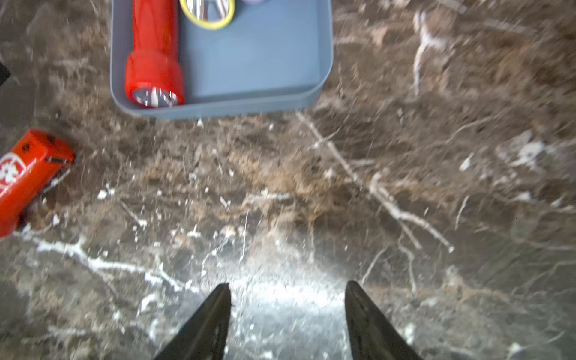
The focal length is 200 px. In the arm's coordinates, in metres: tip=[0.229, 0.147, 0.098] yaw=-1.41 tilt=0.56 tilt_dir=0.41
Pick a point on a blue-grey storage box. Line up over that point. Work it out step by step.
Blue-grey storage box: pixel (259, 65)
Spot straight below the gripper: (303, 246)
Offset right in the image ≈ -0.043 m
Offset up in the image ≈ 0.160 m
Image right, in the arm's axes = (cos(yaw), sin(yaw)) = (cos(-1.41), sin(-1.41)) = (0.160, -0.987)
Image up, in the arm's axes = (-sin(yaw), cos(yaw)) = (0.987, 0.160)
Move = offset right × image right + offset up × image up = -0.043 × (0.160, -0.987) + 0.160 × (0.987, 0.160) = (0.151, 0.068) m
Target = tip + move = (0.229, 0.147) + (0.151, 0.068) = (0.380, 0.215) m
Distance to move = √(0.151² + 0.068²) = 0.166 m
Lined up already (within 0.02 m)? 0.166 ≥ 0.02, so no
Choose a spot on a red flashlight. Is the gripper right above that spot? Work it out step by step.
Red flashlight: pixel (154, 79)
Spot straight below the gripper: (303, 246)
Offset right in the image ≈ -0.118 m
Offset up in the image ≈ 0.131 m
Image right, in the arm's axes = (cos(yaw), sin(yaw)) = (cos(-1.41), sin(-1.41)) = (0.160, -0.987)
Image up, in the arm's axes = (-sin(yaw), cos(yaw)) = (0.987, 0.160)
Move = offset right × image right + offset up × image up = -0.118 × (0.160, -0.987) + 0.131 × (0.987, 0.160) = (0.110, 0.137) m
Target = tip + move = (0.229, 0.147) + (0.110, 0.137) = (0.339, 0.284) m
Distance to move = √(0.110² + 0.137²) = 0.176 m
Lined up (within 0.02 m)? 0.176 ≥ 0.02, so no
